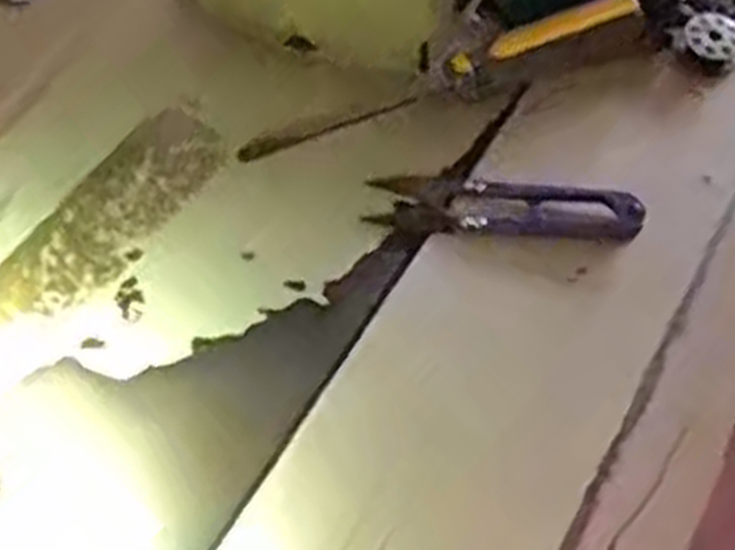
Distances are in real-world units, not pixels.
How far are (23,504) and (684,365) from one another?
0.22 metres

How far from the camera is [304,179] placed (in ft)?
1.39

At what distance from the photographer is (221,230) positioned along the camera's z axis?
0.42 metres

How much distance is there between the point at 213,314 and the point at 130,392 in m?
0.04

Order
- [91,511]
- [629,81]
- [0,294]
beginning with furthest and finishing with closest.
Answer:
[629,81] > [0,294] > [91,511]

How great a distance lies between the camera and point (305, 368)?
0.39 m

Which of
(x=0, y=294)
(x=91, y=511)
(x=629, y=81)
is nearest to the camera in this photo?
(x=91, y=511)

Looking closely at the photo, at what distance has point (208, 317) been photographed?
0.40 m

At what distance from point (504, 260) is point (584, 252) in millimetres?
30

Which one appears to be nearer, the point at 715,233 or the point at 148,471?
the point at 148,471

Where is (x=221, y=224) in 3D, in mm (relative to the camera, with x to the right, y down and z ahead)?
(-53, -19, 416)

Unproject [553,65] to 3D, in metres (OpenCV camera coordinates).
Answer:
(0.077, -0.087, 0.455)

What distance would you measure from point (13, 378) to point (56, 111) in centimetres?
12.1

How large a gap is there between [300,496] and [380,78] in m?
0.17

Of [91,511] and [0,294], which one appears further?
[0,294]

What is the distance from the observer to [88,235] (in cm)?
41.4

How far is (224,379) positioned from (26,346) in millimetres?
67

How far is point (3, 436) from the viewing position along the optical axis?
1.225 ft

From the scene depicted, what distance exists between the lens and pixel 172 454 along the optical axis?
0.37m

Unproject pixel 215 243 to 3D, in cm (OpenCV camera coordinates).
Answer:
(-5.4, -1.2, 41.2)

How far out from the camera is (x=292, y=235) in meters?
0.41

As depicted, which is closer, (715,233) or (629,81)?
(715,233)

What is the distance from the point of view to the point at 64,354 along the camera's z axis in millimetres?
389
